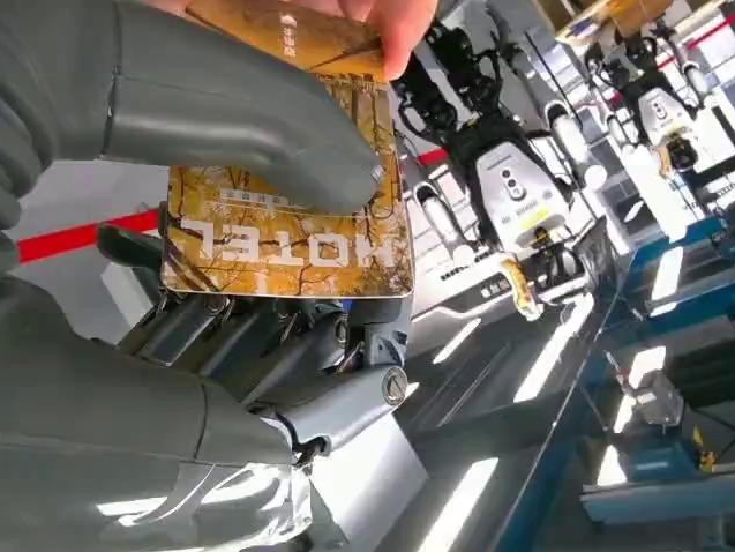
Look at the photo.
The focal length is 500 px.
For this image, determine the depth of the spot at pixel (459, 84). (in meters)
1.978 m
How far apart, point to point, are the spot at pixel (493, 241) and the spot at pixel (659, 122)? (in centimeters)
227.0 cm
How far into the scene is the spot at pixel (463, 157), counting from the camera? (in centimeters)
193.0 cm
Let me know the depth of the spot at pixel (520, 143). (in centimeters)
189.7 cm
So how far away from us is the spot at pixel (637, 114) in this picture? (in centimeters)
346.9 cm
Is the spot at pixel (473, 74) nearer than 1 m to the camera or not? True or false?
False
